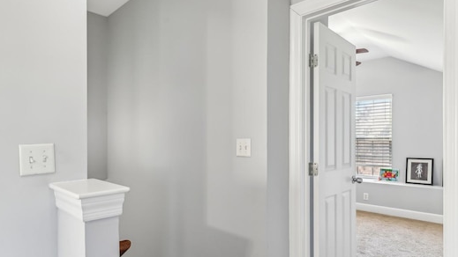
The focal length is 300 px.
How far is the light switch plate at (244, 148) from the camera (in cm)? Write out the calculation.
Edges: (243, 138), (243, 157)
Physical size ≈ 12.2 cm
Size in pixels = 157 - 138 = 19 px
Depth = focal length * physical size / size in pixels = 300 * 12.2 / 19 = 192.6 cm
